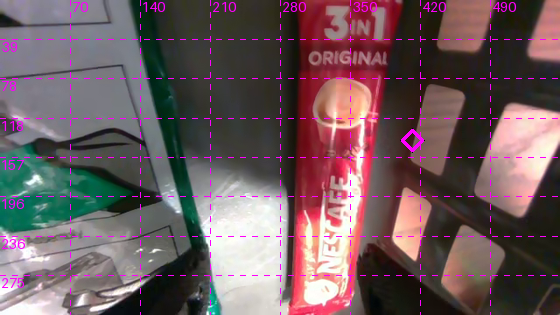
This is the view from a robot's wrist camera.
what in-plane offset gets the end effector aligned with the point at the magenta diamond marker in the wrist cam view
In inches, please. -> Right by 1.8 inches, then up by 1.4 inches
